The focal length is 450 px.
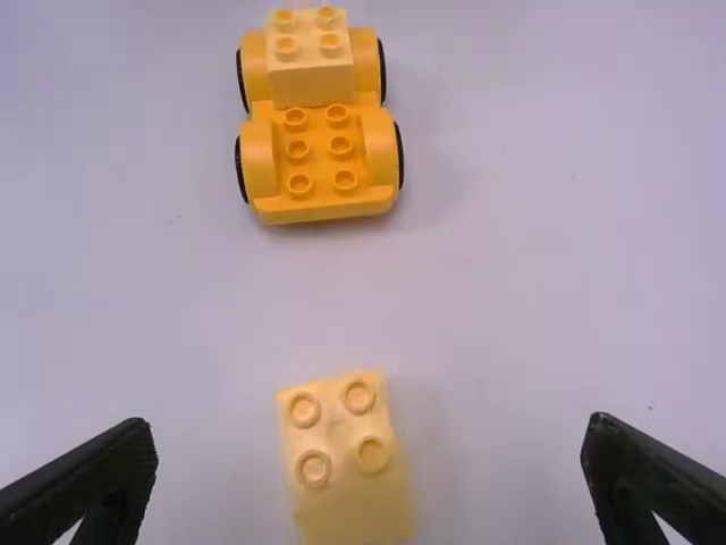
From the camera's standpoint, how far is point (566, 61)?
22.2 cm

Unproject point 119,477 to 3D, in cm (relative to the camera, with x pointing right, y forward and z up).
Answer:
(-4.6, 8.2, -3.7)

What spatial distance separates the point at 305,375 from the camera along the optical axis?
153 mm

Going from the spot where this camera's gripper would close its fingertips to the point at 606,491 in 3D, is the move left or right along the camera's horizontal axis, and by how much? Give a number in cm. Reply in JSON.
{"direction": "right", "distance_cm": 4.6}

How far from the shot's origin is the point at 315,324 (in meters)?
0.161

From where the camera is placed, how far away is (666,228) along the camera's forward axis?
180 mm

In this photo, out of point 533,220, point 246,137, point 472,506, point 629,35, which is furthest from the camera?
point 629,35

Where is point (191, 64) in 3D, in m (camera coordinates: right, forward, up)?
(-0.086, 0.218, 0.105)

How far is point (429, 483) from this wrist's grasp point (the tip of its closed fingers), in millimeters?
56

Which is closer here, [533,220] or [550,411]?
[550,411]

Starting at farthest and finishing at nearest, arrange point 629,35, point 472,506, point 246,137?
1. point 629,35
2. point 246,137
3. point 472,506

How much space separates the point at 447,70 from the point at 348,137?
0.086 metres

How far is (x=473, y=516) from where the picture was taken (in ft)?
0.442

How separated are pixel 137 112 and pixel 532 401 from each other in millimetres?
207

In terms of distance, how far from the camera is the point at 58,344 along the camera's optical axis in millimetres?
156

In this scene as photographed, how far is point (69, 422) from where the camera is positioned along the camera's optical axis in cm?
14.5

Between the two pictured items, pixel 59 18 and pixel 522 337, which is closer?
pixel 522 337

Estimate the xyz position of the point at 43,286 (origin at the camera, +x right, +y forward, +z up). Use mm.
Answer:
(-121, 166, -3)

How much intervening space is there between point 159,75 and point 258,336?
5.74 inches

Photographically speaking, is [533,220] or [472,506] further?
[533,220]

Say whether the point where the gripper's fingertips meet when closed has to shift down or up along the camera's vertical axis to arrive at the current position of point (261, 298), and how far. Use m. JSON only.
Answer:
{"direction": "up", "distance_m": 0.027}

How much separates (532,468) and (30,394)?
168 mm

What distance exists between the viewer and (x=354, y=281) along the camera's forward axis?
6.62 inches

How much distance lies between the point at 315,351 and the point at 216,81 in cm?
14.4

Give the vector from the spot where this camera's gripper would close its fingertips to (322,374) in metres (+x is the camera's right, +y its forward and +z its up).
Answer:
(-0.015, 0.058, 0.002)

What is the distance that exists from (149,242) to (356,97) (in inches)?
3.98

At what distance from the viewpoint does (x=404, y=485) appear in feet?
0.410
